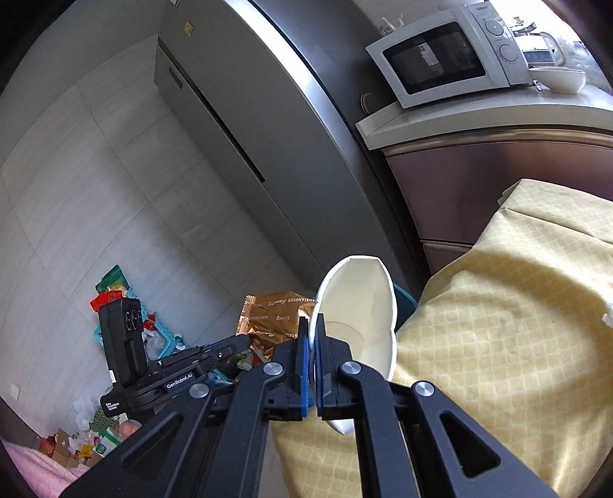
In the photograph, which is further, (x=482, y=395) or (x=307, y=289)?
(x=307, y=289)

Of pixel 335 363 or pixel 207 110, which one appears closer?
pixel 335 363

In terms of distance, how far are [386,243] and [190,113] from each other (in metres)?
1.098

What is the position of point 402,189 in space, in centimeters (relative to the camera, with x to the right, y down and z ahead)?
(26.8, -21.5, 60.9)

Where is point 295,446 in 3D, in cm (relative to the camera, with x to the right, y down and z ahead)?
(-1.1, 15.4, 15.7)

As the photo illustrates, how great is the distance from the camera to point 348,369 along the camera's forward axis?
0.255 feet

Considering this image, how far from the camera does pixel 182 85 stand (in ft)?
2.353

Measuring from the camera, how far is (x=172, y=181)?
110.7 cm

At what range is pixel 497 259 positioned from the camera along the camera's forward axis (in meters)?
0.166

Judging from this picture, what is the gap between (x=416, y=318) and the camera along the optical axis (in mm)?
195

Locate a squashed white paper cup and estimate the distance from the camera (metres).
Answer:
[359,303], 0.143 metres

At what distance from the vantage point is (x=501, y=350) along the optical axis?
122mm

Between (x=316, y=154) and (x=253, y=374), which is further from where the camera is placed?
(x=316, y=154)

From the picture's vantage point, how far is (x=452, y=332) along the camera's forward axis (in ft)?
0.527

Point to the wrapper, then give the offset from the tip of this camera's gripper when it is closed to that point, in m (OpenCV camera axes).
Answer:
[272, 318], offset (-0.037, 0.018, 0.104)

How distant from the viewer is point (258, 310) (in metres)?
0.248

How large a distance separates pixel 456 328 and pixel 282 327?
0.159 meters

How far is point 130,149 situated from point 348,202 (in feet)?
4.080

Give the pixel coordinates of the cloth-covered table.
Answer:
(517,326)

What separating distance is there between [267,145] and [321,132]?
0.268 m
